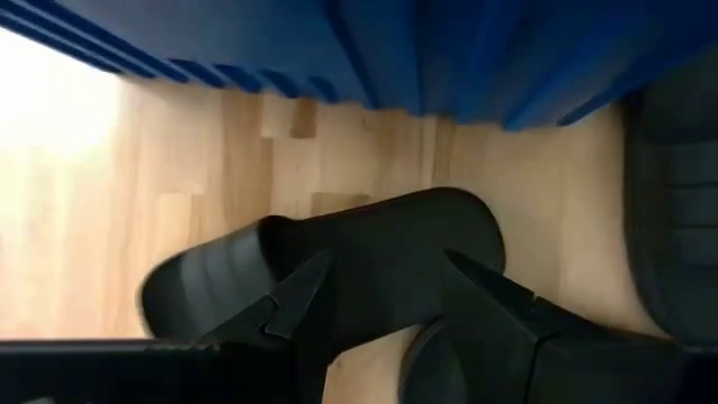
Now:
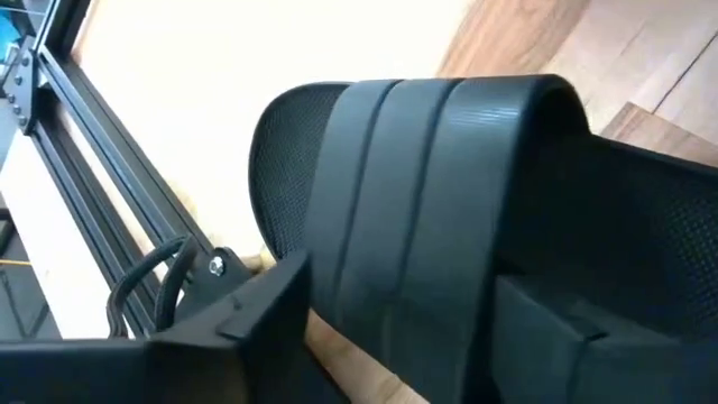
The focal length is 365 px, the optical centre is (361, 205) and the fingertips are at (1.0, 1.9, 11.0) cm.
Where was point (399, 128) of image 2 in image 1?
[217, 267]
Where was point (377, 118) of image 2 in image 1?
[205, 267]
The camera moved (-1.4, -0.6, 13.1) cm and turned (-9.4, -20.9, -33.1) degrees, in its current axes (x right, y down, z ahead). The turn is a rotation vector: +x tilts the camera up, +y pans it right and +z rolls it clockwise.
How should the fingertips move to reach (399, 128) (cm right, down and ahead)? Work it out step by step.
Same point in image 1: (217, 267)
Lens distortion: too large to triangulate
Depth by eye ~ 11.0 cm
Right of the camera = (x - centre x) * depth / focal length = (399 - 361) * 11.0 / 365 = 1.1 cm
Down from the camera = (y - centre y) * depth / focal length = (128 - 205) * 11.0 / 365 = -2.3 cm
From the fingertips = (right, down, depth) - fingertips = (1.1, -2.3, 11.0) - (1.0, 1.9, 11.0) = (0.1, -4.2, 0.0) cm
Would the fingertips close on that exact spot? no
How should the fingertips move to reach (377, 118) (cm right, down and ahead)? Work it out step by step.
Same point in image 1: (205, 267)
Lens distortion: small
Without the rotation = (205, 267) rotated by (9.4, 20.9, 33.1) degrees = (349, 155)
Shift in y = 155 - 118 = 37 px
Pixels from centre = 155 - 205 = -50 px
Depth = (focal length * move down - pixels from centre * move ahead) / shift = (365 * (-0.6) - (-50) * 13.1) / 37 = (-219 - (-655)) / 37 = 436 / 37 = 11.8 cm
Right of the camera = (x - centre x) * depth / focal length = (377 - 361) * 11.8 / 365 = 0.5 cm
Down from the camera = (y - centre y) * depth / focal length = (118 - 205) * 11.8 / 365 = -2.8 cm
From the fingertips = (right, down, depth) - fingertips = (0.5, -2.8, 11.8) - (1.0, 1.9, 11.0) = (-0.5, -4.7, 0.8) cm
Would the fingertips close on that exact spot? no
